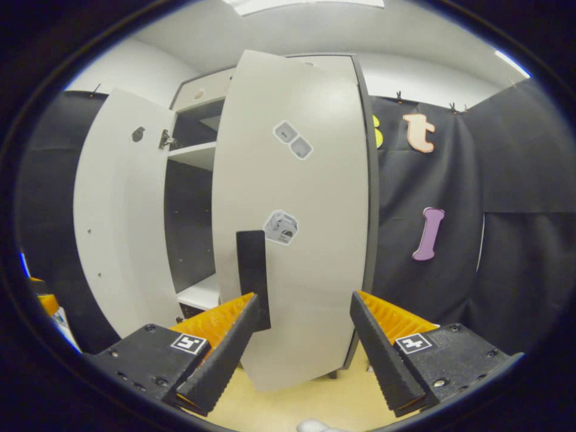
camera range to pixel 321,345 (cm): 33.0
camera range to pixel 250,317 (cm): 12.1
camera range to pixel 321,293 (cm): 31.6
camera range to pixel 324,158 (cm): 29.8
